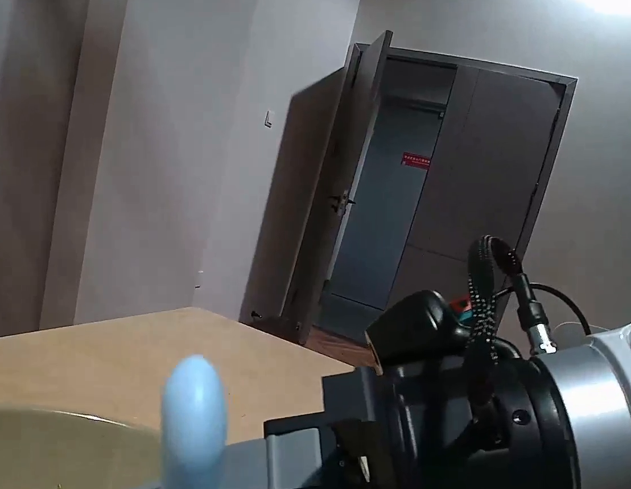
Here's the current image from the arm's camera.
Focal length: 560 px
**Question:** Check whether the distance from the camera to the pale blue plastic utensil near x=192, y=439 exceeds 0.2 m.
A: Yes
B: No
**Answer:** B

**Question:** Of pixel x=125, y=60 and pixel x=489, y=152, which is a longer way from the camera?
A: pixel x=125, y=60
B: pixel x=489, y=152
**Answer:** B

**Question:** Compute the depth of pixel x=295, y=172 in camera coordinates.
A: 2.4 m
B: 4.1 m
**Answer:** B

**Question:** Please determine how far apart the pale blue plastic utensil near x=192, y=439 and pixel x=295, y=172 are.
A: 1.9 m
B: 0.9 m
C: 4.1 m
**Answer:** C

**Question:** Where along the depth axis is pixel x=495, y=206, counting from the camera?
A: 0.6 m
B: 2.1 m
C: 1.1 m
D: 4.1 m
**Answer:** D

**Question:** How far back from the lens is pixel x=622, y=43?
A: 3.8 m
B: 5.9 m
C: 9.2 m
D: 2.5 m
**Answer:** A

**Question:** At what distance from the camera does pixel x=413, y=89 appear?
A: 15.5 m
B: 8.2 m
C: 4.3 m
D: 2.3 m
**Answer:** C

